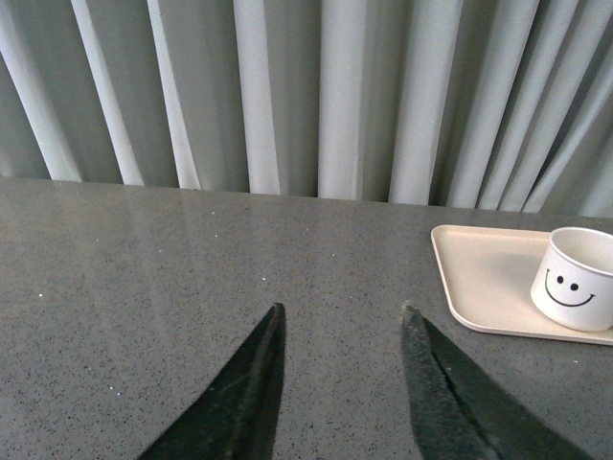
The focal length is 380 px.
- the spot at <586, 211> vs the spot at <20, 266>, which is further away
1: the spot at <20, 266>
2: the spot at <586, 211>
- 2
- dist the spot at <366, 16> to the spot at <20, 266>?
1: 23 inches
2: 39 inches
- 1
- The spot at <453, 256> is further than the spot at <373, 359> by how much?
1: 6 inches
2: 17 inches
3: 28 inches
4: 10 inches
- 1
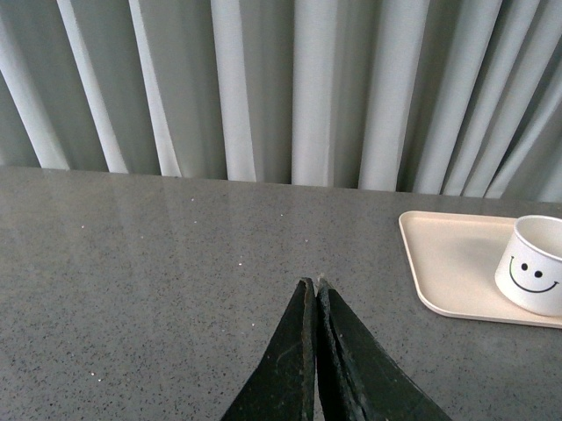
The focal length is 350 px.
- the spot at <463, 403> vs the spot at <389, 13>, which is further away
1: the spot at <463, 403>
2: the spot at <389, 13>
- 2
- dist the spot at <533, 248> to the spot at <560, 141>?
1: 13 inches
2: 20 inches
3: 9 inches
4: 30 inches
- 1
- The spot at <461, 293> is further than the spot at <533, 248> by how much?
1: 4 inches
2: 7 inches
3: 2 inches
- 3
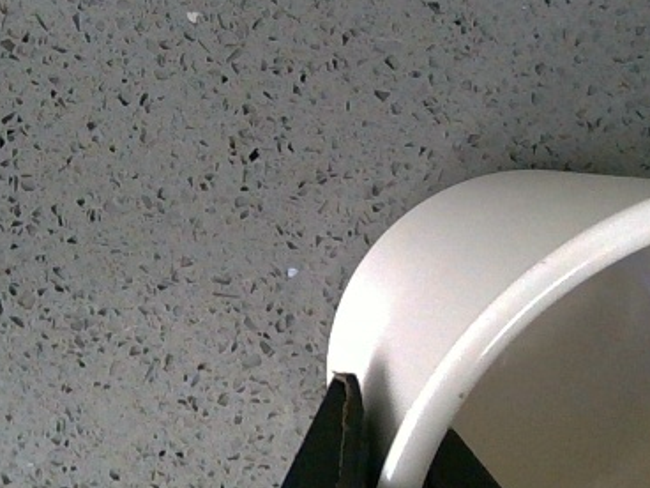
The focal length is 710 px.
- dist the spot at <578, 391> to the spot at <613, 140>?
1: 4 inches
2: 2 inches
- 2
